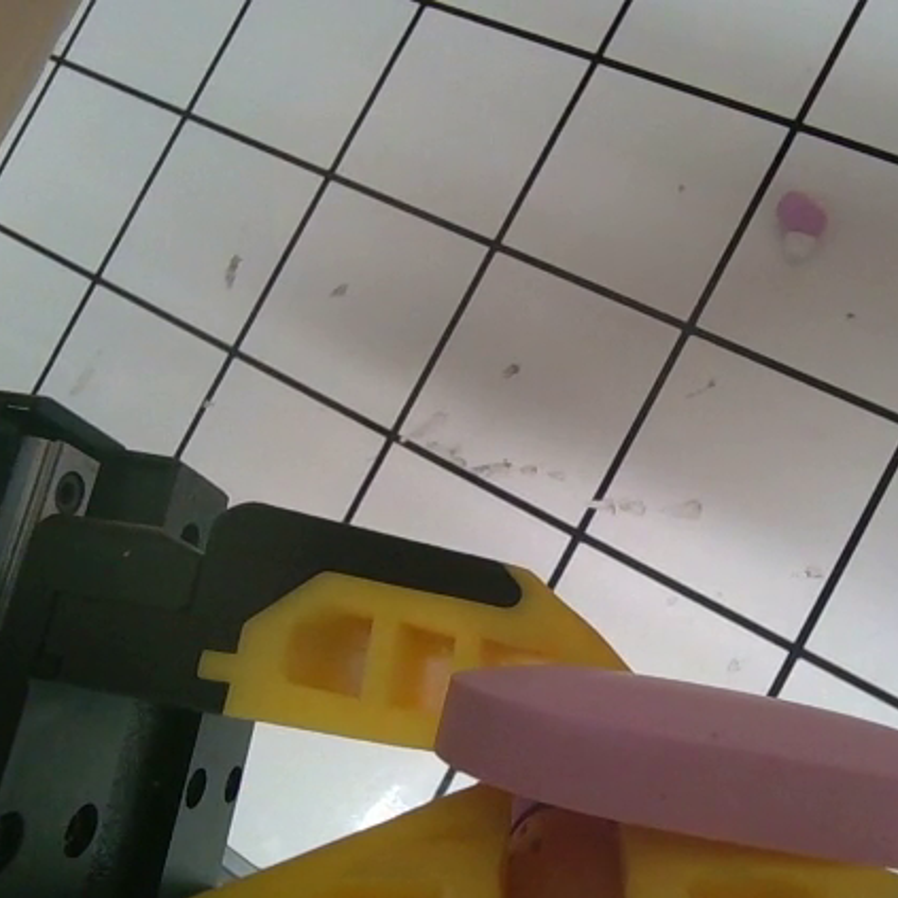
Lining up the fingers on the white tile at (652, 175) means moving them 4.5cm to the right and 4.3cm up.
Depth-wise, along the approach, the white tile at (652, 175) lies in front of the fingers by 33.4cm.
